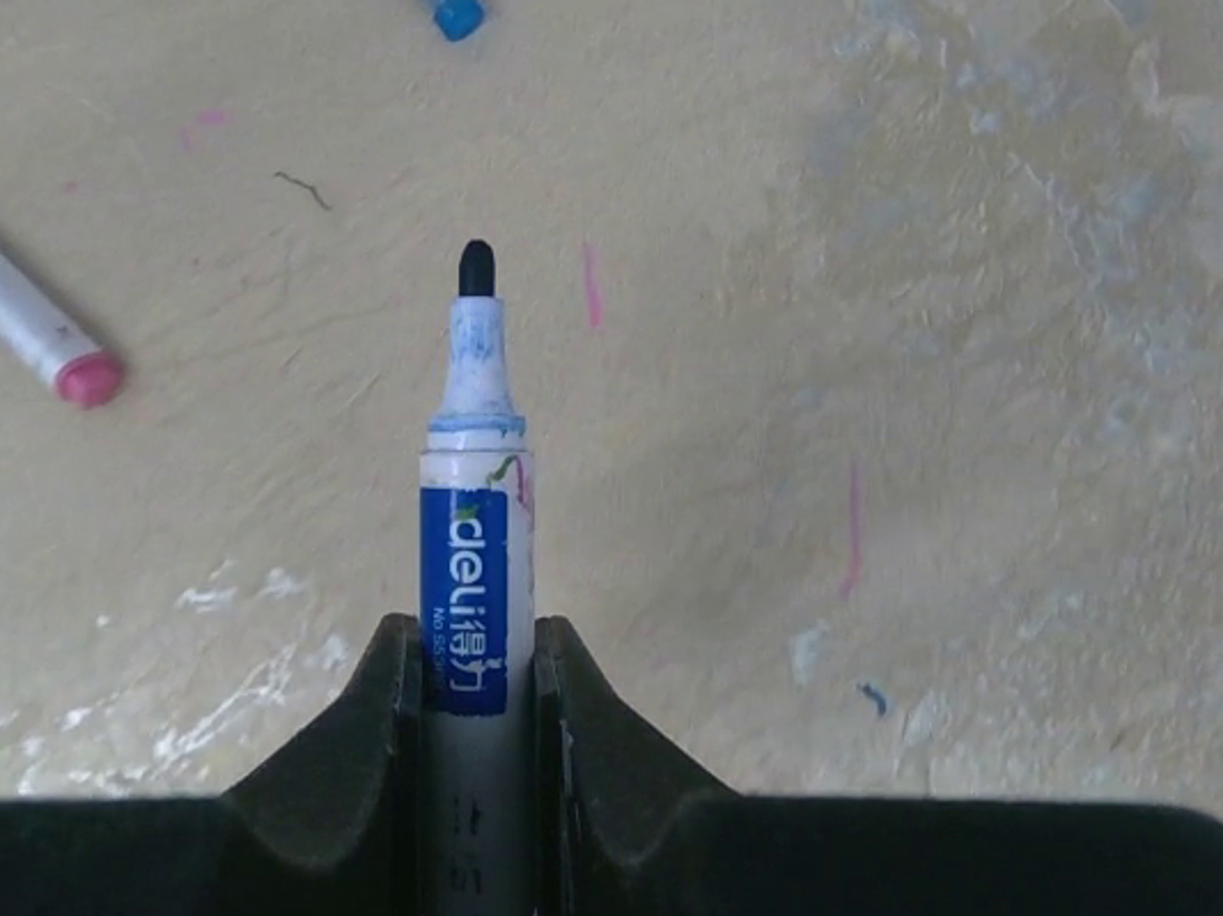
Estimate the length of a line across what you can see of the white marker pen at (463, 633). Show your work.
Physical size: about 1.3 cm
Endpoints: (423, 634), (531, 633)
Size in the image = sqrt((531 - 423)^2 + (634 - 633)^2) = 108 px
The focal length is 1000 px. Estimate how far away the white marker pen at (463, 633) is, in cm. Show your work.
Depth = focal length * physical size / size in the image = 1000 * 1.3 / 108 = 12.0 cm
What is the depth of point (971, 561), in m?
0.200
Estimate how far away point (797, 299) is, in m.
0.201
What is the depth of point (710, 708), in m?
0.204
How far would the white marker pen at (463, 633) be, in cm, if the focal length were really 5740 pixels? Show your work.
Depth = focal length * physical size / size in the image = 5740 * 1.3 / 108 = 69.1 cm
